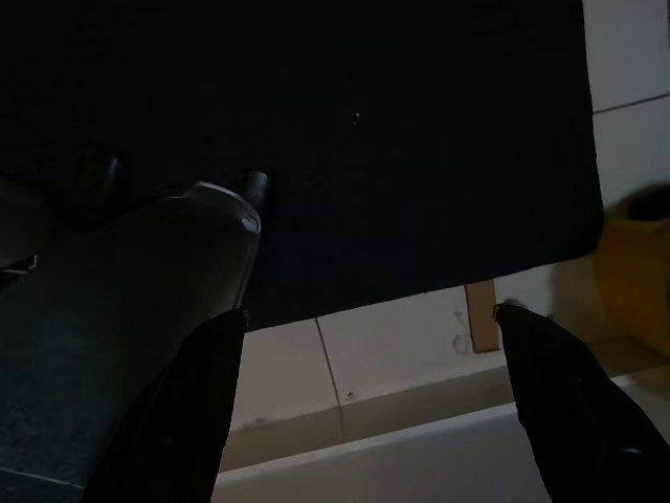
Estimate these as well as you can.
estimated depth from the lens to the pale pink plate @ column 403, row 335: no pale pink plate in this image
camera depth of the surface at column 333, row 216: 61.1 centimetres
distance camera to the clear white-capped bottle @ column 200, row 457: not visible
